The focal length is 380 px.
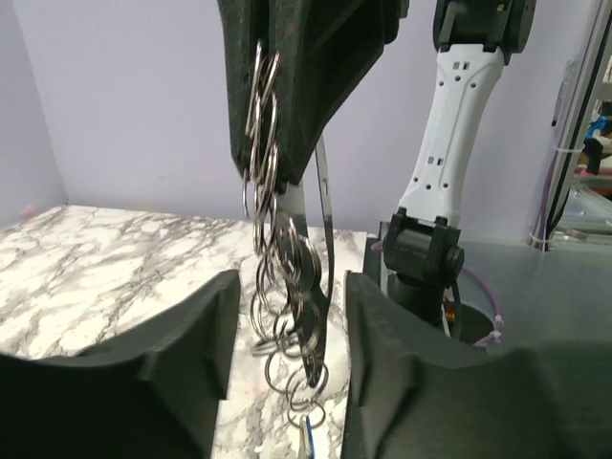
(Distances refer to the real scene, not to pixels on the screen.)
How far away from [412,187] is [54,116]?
2.639 feet

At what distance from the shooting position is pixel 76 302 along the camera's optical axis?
524mm

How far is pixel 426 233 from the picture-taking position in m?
0.42

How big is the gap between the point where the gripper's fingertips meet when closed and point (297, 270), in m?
0.03

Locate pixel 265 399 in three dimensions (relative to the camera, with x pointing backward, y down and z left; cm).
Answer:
(-38.2, 16.9, 4.5)

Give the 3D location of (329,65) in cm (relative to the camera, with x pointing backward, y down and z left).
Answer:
(-13.3, -6.0, -0.7)

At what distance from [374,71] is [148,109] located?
1.510 feet

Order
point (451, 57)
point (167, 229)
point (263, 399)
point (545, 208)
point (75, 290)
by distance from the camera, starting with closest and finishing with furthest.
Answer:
point (263, 399)
point (451, 57)
point (75, 290)
point (545, 208)
point (167, 229)

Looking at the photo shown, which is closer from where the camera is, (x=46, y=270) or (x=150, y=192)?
(x=46, y=270)

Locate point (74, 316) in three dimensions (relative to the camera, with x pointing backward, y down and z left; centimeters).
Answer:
(-49.5, 11.1, 31.4)

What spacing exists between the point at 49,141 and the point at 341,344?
2.636 feet

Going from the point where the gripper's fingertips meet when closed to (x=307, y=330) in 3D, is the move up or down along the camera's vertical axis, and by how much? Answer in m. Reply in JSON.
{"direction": "down", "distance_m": 0.018}

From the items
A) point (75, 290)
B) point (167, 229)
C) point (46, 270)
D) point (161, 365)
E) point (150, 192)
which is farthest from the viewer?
point (150, 192)

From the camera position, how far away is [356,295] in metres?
0.12

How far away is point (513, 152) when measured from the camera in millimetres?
665

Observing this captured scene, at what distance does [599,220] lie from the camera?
831mm

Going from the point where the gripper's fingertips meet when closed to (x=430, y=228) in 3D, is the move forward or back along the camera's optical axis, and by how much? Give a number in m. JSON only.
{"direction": "forward", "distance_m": 0.270}

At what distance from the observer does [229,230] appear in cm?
74.8

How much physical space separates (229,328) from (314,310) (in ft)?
0.10

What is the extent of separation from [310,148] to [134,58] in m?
0.77

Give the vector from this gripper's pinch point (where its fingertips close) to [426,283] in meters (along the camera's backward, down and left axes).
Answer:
(-0.295, 0.040, -0.145)

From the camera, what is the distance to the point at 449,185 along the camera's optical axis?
0.42m

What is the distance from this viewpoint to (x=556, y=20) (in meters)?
0.57

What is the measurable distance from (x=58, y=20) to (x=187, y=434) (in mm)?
914

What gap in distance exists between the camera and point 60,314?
1.637 feet

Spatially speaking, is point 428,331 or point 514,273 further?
point 514,273

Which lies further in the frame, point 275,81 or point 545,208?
point 545,208
